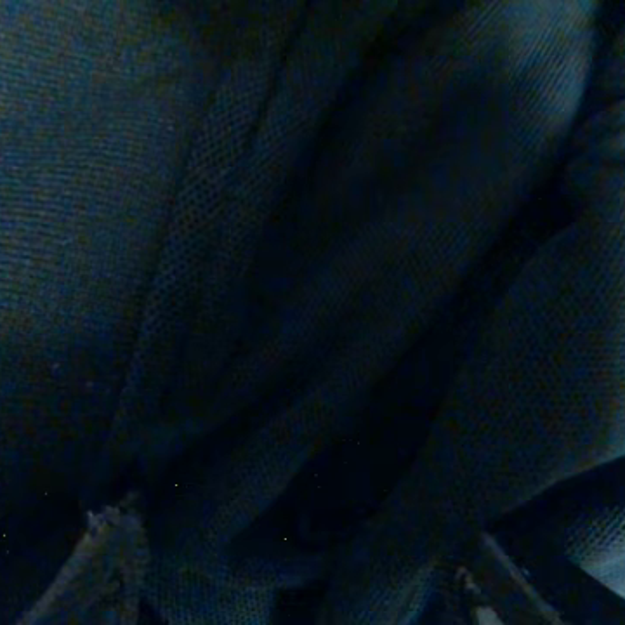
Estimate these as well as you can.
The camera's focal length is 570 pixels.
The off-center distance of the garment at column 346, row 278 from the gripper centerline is 1 centimetre right.
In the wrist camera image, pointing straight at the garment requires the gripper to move up.
